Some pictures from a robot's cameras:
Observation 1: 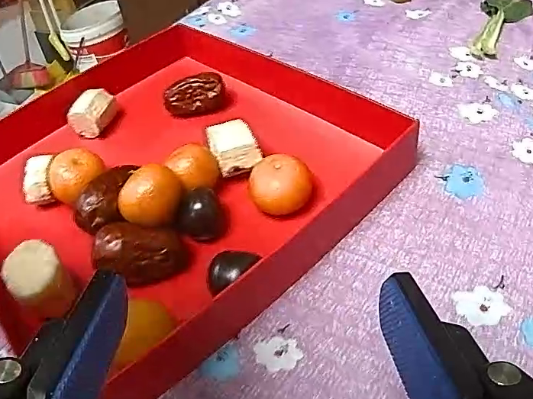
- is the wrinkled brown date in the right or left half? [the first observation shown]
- left
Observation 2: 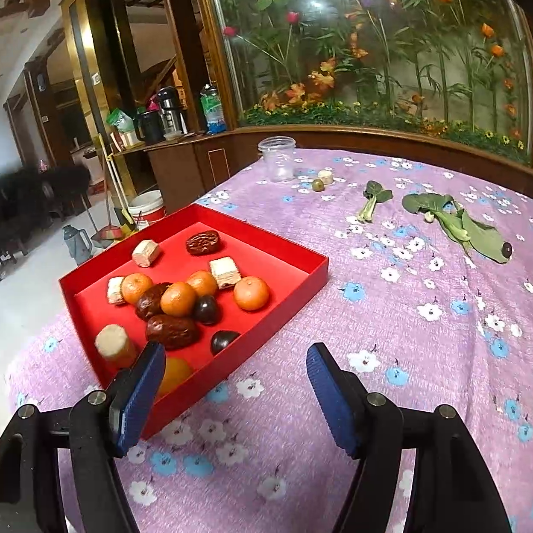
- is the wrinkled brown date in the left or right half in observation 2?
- left
